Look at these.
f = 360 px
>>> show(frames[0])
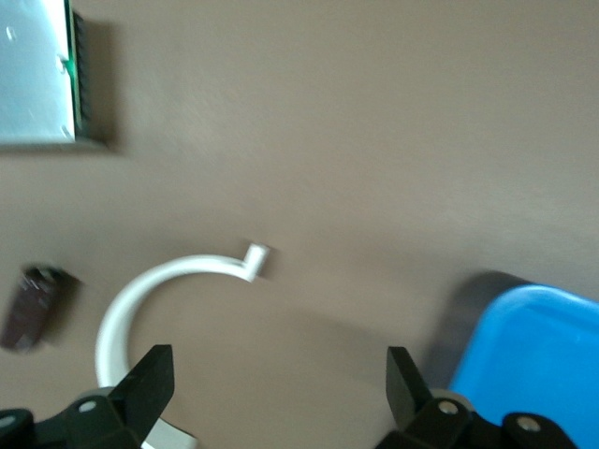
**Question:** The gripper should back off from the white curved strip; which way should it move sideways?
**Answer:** right

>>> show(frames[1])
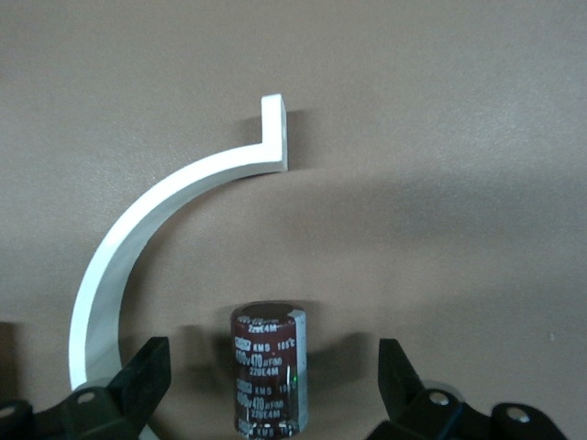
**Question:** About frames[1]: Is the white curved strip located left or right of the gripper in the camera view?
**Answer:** left

